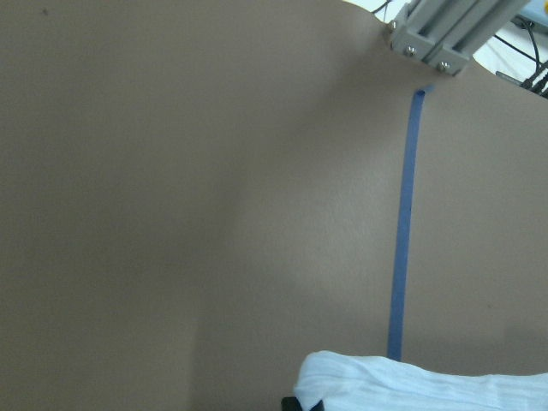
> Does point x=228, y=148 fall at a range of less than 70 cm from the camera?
yes
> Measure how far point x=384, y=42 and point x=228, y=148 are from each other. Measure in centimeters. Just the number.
17.7
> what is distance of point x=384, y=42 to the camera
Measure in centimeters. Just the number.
34.1
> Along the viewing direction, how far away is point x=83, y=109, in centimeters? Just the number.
24.9
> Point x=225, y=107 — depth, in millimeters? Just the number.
278
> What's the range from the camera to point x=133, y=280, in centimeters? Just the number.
22.4
